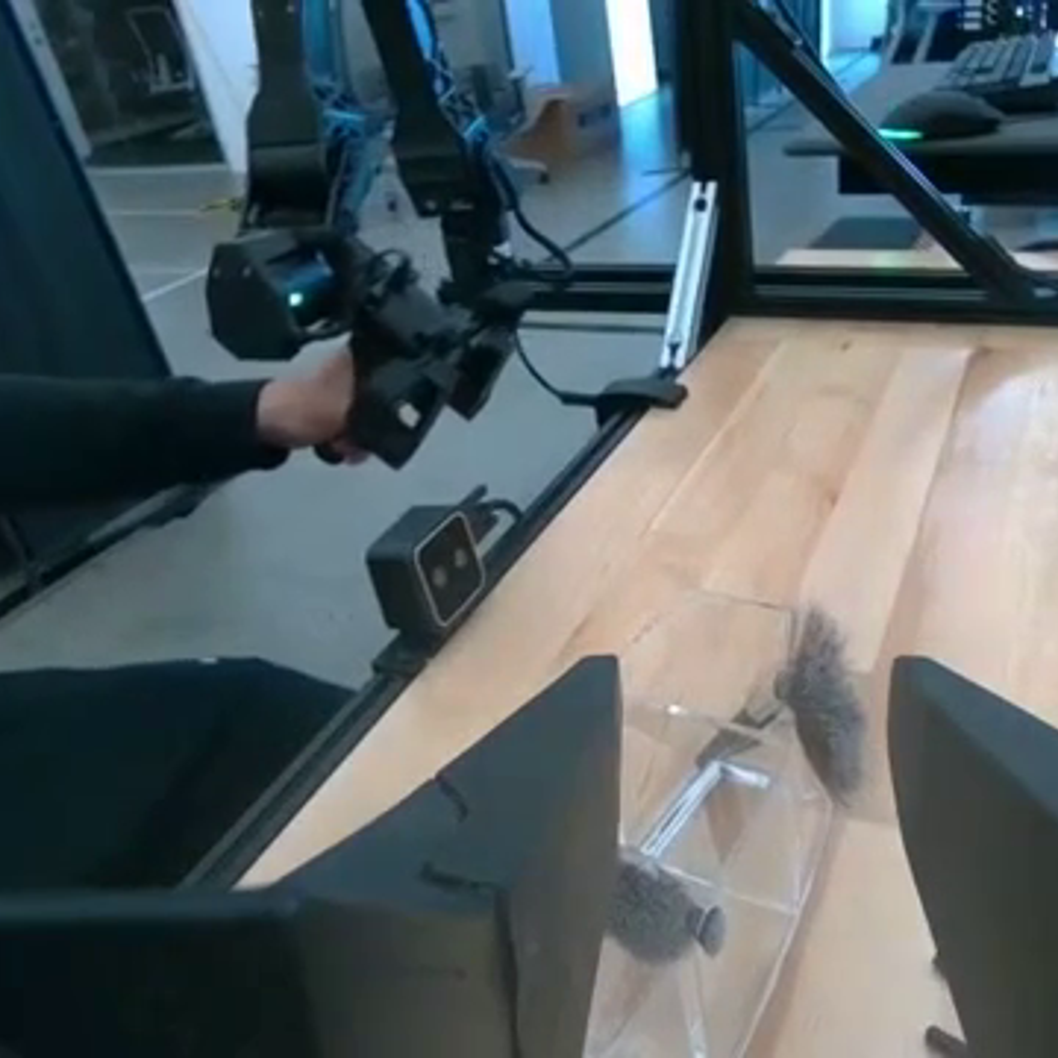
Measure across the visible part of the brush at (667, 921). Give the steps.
Actual size ≈ 1.7 cm
Opposite edges: (659, 962), (676, 878)
Apparent size = sqrt((676 - 659)^2 + (962 - 878)^2) = 86 px
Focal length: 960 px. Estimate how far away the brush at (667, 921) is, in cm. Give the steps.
Depth = focal length * actual size / apparent size = 960 * 1.7 / 86 = 19.0 cm
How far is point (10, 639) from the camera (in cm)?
194.7
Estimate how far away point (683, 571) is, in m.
0.479
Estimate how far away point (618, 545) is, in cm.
50.7
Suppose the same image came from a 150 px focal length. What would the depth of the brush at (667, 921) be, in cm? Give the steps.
Depth = focal length * actual size / apparent size = 150 * 1.7 / 86 = 3.0 cm
